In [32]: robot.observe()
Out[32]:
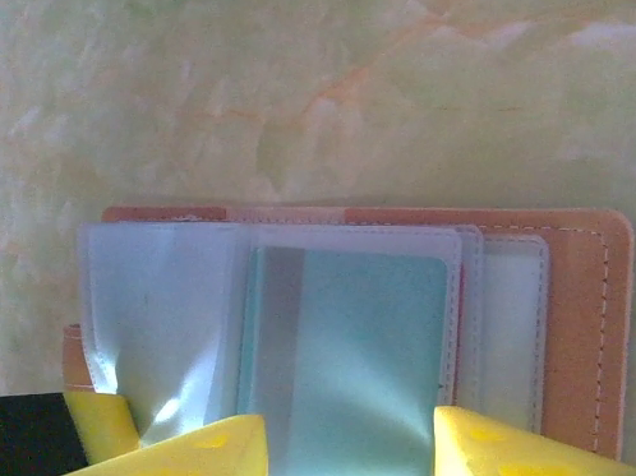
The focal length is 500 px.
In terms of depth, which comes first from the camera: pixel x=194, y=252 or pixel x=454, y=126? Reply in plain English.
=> Pixel x=454, y=126 is nearer.
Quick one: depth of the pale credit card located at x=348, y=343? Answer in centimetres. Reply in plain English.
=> Around 11.0cm.
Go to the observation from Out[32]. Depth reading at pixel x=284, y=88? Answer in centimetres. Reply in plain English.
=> The camera is 13.8cm from pixel x=284, y=88.
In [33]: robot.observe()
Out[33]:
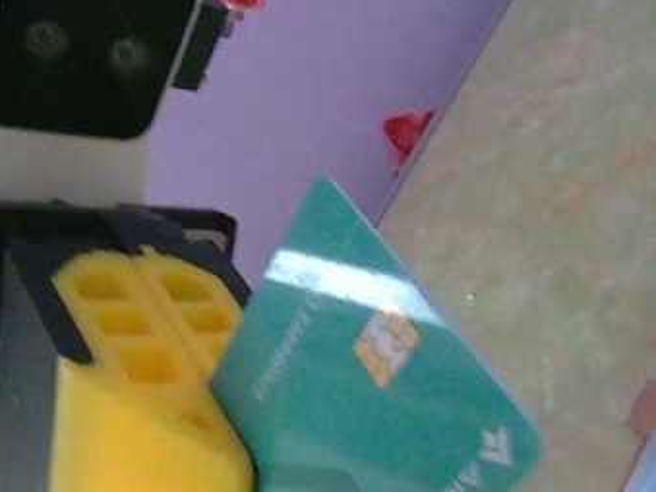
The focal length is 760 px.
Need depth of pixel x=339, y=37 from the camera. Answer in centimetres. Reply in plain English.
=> It's about 71.3cm away.
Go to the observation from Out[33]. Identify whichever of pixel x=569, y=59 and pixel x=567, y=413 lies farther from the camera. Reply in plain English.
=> Pixel x=569, y=59 is the more distant one.
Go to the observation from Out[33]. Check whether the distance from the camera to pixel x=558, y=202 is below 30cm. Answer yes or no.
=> no
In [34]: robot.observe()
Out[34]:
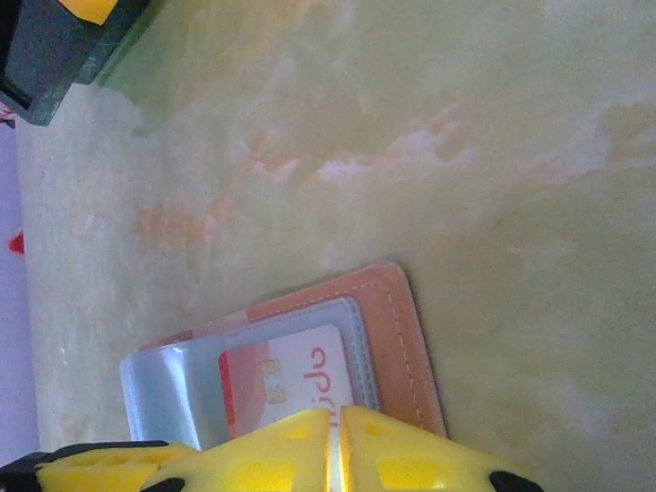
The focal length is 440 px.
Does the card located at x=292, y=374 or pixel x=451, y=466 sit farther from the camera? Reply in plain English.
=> It would be the card located at x=292, y=374.
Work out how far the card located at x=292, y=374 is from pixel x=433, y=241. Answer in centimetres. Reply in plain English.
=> Estimated: 5.2cm.
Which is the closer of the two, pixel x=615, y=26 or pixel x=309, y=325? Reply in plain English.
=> pixel x=615, y=26
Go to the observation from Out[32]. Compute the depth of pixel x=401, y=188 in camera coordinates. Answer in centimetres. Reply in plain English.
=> That's 11.4cm.
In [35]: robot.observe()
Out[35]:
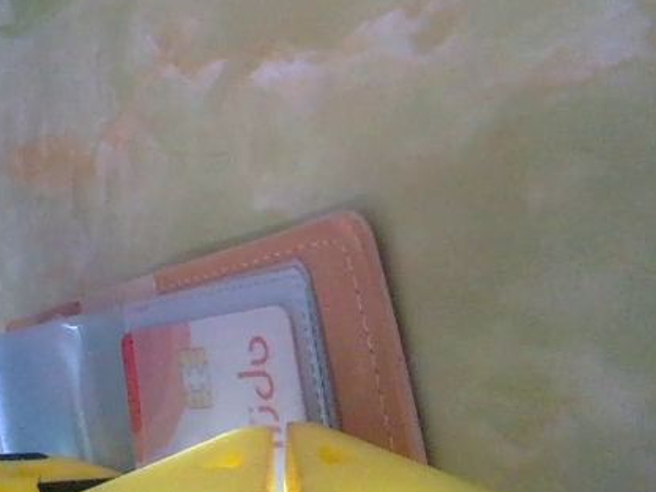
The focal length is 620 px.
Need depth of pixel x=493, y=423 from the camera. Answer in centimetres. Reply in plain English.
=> It's about 8.3cm away.
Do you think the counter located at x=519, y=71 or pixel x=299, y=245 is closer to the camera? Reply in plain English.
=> The counter located at x=519, y=71 is nearer.
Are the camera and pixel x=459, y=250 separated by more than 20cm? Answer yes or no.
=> no
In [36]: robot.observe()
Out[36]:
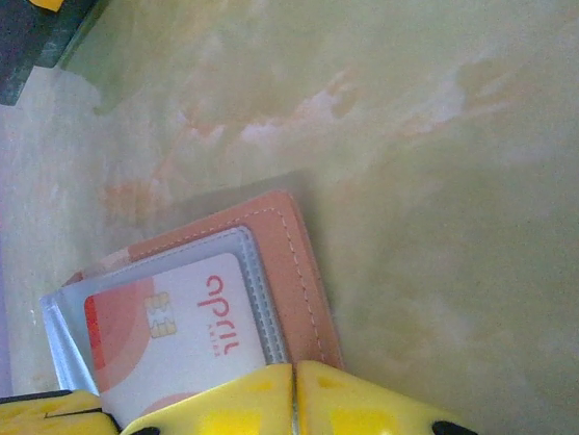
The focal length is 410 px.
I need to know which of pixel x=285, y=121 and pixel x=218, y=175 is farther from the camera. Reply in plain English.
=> Pixel x=218, y=175 lies farther out.
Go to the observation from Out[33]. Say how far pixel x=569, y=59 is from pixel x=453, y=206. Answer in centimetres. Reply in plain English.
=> About 12.3cm apart.
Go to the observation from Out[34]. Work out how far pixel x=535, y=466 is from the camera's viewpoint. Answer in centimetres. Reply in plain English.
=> I'd say 7.2cm.
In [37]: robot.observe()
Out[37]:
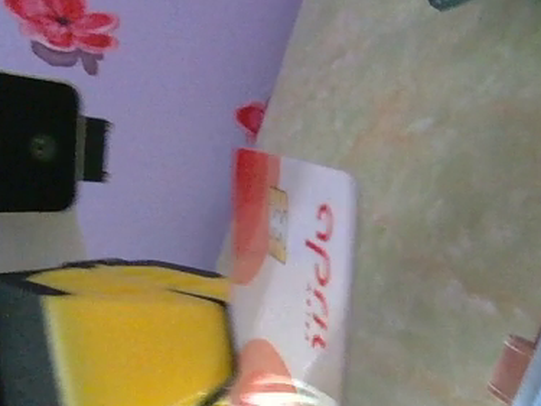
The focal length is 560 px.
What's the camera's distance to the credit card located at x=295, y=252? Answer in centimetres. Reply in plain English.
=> Its depth is about 8.9cm.
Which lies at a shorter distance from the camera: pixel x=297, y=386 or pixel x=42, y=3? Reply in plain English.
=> Looks like pixel x=297, y=386.
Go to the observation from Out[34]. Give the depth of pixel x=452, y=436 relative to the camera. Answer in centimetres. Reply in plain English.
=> I'd estimate 8.4cm.
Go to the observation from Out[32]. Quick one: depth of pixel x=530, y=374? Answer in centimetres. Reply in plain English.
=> Maybe 9.2cm.
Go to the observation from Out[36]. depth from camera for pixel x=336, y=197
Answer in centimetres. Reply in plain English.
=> About 9.2cm from the camera.
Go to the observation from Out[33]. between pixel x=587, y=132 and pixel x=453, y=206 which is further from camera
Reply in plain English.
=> Pixel x=453, y=206 is deeper.
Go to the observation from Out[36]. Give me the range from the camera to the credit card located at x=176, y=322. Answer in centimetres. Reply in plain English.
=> I'd estimate 10.6cm.
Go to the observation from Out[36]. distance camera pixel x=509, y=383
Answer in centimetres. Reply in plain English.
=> Close to 6.5cm.
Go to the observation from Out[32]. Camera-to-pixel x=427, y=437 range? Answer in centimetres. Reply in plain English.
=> Depth: 10.0cm.
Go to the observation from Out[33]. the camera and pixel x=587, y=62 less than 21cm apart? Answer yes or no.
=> no
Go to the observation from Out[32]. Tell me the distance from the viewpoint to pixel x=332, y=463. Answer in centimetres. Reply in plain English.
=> Somewhere near 11.1cm.
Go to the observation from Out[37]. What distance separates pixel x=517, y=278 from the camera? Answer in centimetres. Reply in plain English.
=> The depth is 21.8cm.
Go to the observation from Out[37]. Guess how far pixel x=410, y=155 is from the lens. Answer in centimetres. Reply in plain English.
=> 31.8cm.
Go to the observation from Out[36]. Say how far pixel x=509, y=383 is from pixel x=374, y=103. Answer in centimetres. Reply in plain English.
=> I get 5.6cm.
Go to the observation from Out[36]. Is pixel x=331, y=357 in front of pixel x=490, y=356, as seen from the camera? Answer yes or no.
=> no
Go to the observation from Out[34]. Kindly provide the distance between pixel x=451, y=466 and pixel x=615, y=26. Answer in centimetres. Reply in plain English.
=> ~6.8cm
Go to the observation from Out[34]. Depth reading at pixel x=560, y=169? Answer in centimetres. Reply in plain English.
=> Somewhere near 6.8cm.
